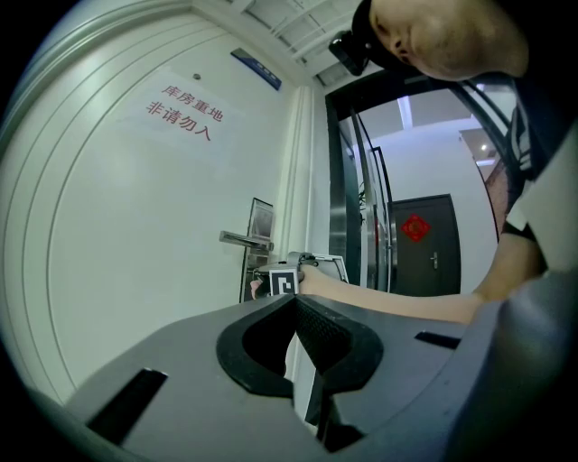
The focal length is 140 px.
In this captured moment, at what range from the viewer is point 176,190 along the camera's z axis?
0.736 feet

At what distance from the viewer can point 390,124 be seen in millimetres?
2723

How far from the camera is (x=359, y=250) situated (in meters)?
0.672

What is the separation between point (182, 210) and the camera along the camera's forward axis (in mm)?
234

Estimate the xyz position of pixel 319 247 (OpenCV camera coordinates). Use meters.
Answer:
(0.113, 0.070, 0.521)

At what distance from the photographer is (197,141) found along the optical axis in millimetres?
252

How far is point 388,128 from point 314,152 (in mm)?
4245

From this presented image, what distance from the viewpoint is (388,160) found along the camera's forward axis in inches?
109.48

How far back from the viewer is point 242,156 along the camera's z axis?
344 millimetres

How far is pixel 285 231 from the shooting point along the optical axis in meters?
0.404

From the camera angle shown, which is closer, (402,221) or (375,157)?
(375,157)

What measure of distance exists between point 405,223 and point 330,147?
2.797 metres

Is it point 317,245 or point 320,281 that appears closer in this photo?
point 320,281

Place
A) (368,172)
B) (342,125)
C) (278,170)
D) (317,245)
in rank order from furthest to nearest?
(342,125), (368,172), (317,245), (278,170)

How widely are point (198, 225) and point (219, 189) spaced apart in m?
0.100

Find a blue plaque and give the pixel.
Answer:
[255,69]

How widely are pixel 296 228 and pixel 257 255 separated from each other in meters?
0.146

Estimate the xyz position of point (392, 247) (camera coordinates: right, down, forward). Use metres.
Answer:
(0.880, 0.154, 1.009)
